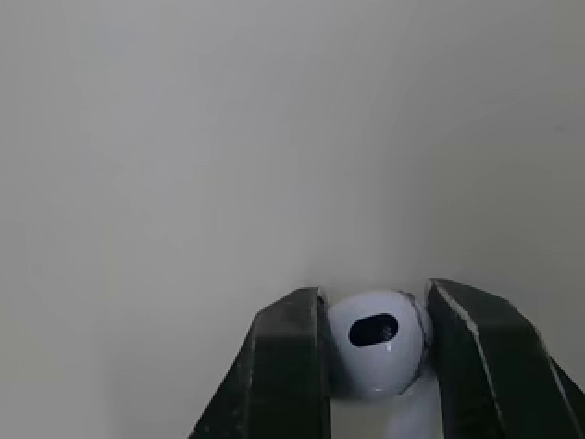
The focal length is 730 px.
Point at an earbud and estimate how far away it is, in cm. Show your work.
Position in the image: (380, 326)
Endpoints: (376, 291), (387, 397)
Size in the image = √((387 − 376)² + (397 − 291)²) = 107 px
Physical size ≈ 1.4 cm
Distance = focal length × physical size ÷ size in the image = 730 × 1.4 ÷ 107 = 9.6 cm
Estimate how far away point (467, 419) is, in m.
0.079
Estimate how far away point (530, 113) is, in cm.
9.8
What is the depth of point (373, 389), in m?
0.095
